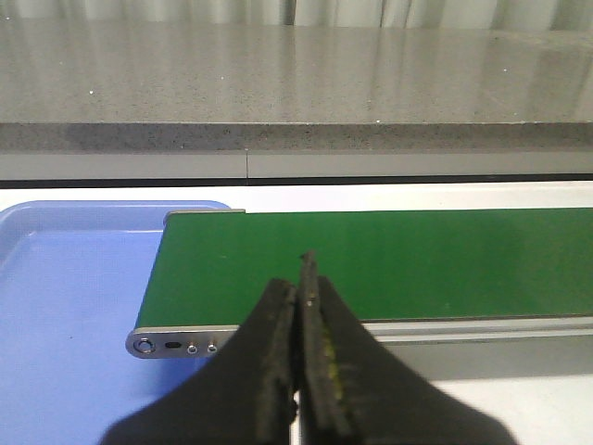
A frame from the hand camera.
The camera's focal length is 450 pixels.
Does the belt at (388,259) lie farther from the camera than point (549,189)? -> nope
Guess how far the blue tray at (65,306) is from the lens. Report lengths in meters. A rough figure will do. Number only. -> 0.43
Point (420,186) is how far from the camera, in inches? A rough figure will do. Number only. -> 25
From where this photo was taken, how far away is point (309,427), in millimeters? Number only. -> 74
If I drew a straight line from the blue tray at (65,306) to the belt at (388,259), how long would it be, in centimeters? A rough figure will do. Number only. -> 30
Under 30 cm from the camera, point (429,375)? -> nope
